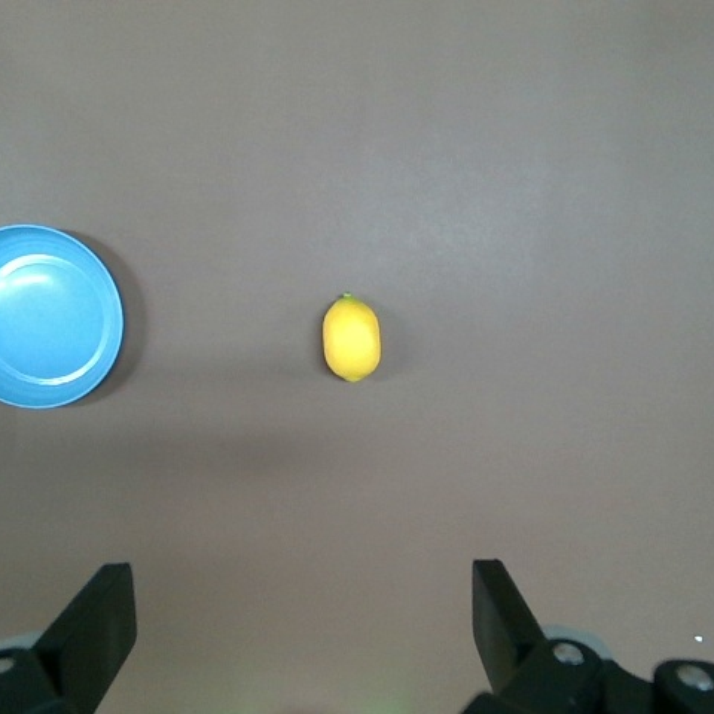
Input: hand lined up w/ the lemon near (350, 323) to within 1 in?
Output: No.
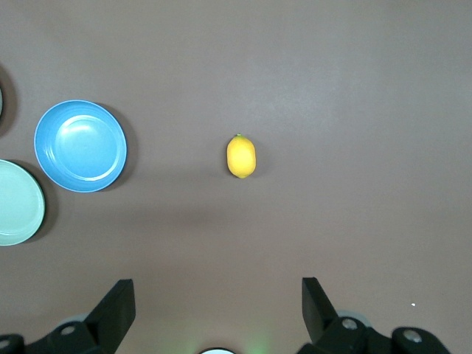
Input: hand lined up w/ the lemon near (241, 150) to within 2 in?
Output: No.
